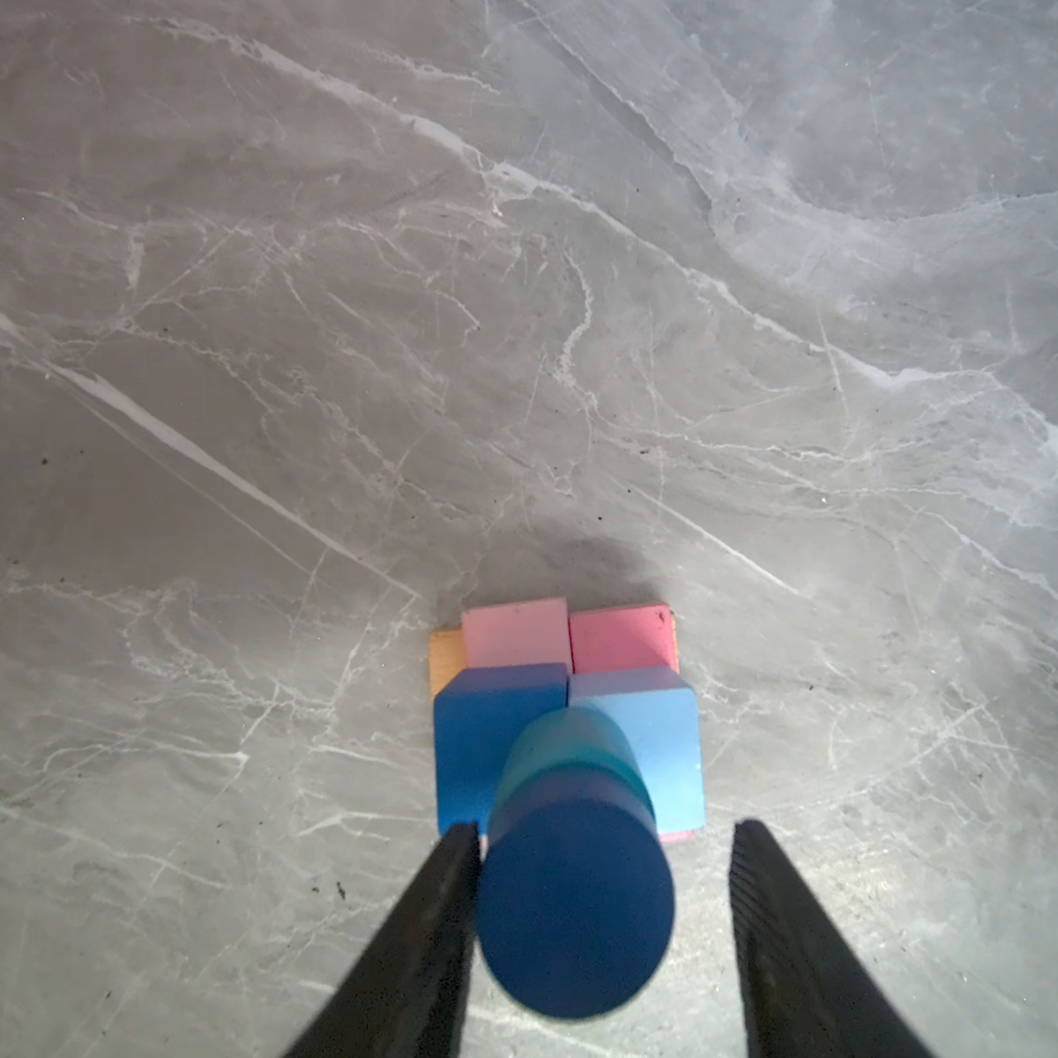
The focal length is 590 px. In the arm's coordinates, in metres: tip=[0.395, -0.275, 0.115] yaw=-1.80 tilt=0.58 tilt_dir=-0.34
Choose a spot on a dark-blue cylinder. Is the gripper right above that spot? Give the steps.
Dark-blue cylinder: at (574, 915)
Going straight down, the gripper lands at: (602, 862)
Gap right in the image ≈ -0.005 m
Gap up in the image ≈ -0.004 m
Image right, in the arm's axes = (cos(yaw), sin(yaw)) = (cos(-1.80), sin(-1.80)) = (-0.227, -0.974)
Image up, in the arm's axes = (-sin(yaw), cos(yaw)) = (0.974, -0.227)
Move = gap right × image right + gap up × image up = -0.005 × (-0.227, -0.974) + (-0.004) × (0.974, -0.227) = (-0.003, 0.006) m
Goal = tip + move = (0.395, -0.275) + (-0.003, 0.006) = (0.392, -0.269) m
Distance to move = √((-0.003)² + 0.006²) = 0.007 m
Lined up (within 0.02 m)? 0.007 < 0.02, so yes
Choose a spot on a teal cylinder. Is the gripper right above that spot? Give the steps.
Teal cylinder: at (569, 741)
Going straight down, the gripper lands at: (602, 862)
Gap right in the image ≈ -0.005 m
Gap up in the image ≈ 0.014 m
Image right, in the arm's axes = (cos(yaw), sin(yaw)) = (cos(-1.80), sin(-1.80)) = (-0.227, -0.974)
Image up, in the arm's axes = (-sin(yaw), cos(yaw)) = (0.974, -0.227)
Move = gap right × image right + gap up × image up = -0.005 × (-0.227, -0.974) + 0.014 × (0.974, -0.227) = (0.015, 0.002) m
Goal = tip + move = (0.395, -0.275) + (0.015, 0.002) = (0.410, -0.273) m
Distance to move = √(0.015² + 0.002²) = 0.015 m
Lined up (within 0.02 m)? 0.015 < 0.02, so yes
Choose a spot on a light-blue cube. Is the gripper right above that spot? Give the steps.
Light-blue cube: at (666, 733)
Going straight down, the gripper lands at: (602, 862)
Gap right in the image ≈ 0.017 m
Gap up in the image ≈ 0.009 m
Image right, in the arm's axes = (cos(yaw), sin(yaw)) = (cos(-1.80), sin(-1.80)) = (-0.227, -0.974)
Image up, in the arm's axes = (-sin(yaw), cos(yaw)) = (0.974, -0.227)
Move = gap right × image right + gap up × image up = 0.017 × (-0.227, -0.974) + 0.009 × (0.974, -0.227) = (0.005, -0.019) m
Goal = tip + move = (0.395, -0.275) + (0.005, -0.019) = (0.400, -0.294) m
Distance to move = √(0.005² + (-0.019)²) = 0.01965 m
Lined up (within 0.02 m)? 0.01965 < 0.02, so yes
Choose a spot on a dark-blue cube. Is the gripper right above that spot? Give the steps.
Dark-blue cube: at (480, 741)
Going straight down, the gripper lands at: (602, 862)
Gap right in the image ≈ -0.025 m
Gap up in the image ≈ 0.009 m
Image right, in the arm's axes = (cos(yaw), sin(yaw)) = (cos(-1.80), sin(-1.80)) = (-0.227, -0.974)
Image up, in the arm's axes = (-sin(yaw), cos(yaw)) = (0.974, -0.227)
Move = gap right × image right + gap up × image up = -0.025 × (-0.227, -0.974) + 0.009 × (0.974, -0.227) = (0.014, 0.022) m
Goal = tip + move = (0.395, -0.275) + (0.014, 0.022) = (0.409, -0.253) m
Distance to move = √(0.014² + 0.022²) = 0.026 m
Lined up (within 0.02 m)? 0.026 ≥ 0.02, so no
